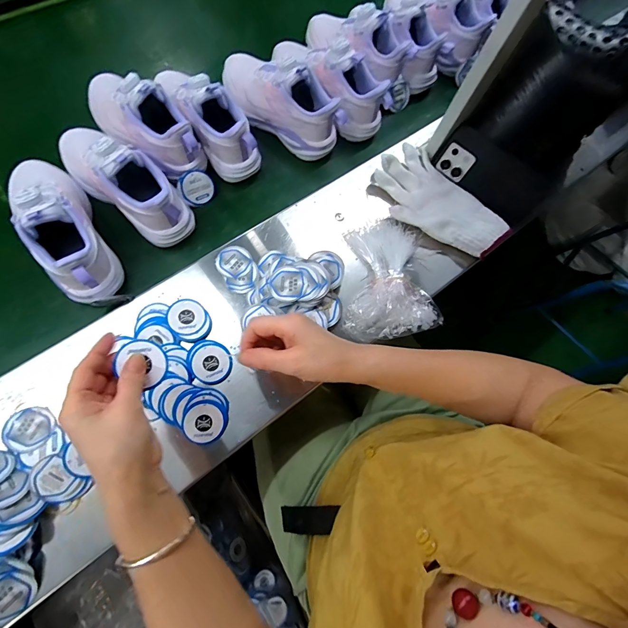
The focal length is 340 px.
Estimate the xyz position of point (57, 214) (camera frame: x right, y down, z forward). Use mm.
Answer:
(-294, -115, 393)

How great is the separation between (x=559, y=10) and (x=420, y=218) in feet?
0.931

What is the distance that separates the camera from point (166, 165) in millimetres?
495

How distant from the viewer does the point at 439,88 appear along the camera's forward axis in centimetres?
65.2

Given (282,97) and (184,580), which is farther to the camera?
(282,97)

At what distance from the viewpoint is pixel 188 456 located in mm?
485

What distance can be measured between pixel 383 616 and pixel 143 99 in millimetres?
590

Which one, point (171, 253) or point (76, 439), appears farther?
point (171, 253)

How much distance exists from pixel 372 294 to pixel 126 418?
0.315 m

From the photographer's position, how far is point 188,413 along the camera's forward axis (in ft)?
1.325

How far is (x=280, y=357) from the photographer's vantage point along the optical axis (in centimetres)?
32.9

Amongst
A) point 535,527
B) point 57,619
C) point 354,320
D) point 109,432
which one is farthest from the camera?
point 57,619

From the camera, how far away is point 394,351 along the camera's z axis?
357mm

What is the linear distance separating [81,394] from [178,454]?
0.249 m

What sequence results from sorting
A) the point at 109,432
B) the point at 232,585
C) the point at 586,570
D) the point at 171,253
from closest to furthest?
the point at 586,570 < the point at 109,432 < the point at 232,585 < the point at 171,253

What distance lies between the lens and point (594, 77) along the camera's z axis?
1.361ft

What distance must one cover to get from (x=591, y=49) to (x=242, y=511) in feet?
3.149

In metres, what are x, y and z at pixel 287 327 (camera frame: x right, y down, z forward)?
(-0.025, 0.013, 0.326)

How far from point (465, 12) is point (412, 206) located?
402 millimetres

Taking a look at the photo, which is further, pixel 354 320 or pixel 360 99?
pixel 360 99

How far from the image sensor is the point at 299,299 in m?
0.438

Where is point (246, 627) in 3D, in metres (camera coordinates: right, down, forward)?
(-0.061, 0.282, 0.308)

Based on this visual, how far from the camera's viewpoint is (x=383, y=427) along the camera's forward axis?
50.6cm
